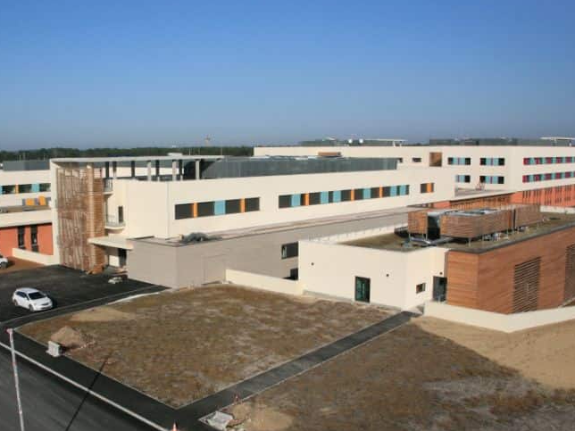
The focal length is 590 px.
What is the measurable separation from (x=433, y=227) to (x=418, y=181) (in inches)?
844

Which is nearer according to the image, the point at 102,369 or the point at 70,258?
the point at 102,369

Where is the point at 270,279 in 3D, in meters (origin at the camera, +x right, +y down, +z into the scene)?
(-1.07, 3.88, 35.60)

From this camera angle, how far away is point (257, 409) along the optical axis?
1943 centimetres

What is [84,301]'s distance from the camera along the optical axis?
106 ft

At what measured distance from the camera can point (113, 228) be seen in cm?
3943

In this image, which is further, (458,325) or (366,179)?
(366,179)

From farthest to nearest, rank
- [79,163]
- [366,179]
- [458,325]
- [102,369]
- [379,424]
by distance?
[366,179] > [79,163] > [458,325] > [102,369] > [379,424]

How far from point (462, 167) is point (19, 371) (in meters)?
67.9

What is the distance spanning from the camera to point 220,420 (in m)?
18.1

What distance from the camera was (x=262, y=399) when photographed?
20222 millimetres

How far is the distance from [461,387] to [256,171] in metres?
25.5

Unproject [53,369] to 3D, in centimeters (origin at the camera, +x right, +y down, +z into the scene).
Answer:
(-918, 606, 2220)

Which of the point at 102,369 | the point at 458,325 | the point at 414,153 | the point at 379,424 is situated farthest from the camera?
the point at 414,153

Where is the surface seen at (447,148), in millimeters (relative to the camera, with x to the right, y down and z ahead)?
(20734, -8678, 80680)

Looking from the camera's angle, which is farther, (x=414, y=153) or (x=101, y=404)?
(x=414, y=153)

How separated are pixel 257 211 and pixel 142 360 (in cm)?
2133

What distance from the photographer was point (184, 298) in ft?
109

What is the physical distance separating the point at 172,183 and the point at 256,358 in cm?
1688

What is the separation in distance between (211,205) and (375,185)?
61.1 ft

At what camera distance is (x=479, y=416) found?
64.7 ft

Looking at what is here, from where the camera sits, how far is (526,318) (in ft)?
96.6

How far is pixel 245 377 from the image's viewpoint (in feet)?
72.2
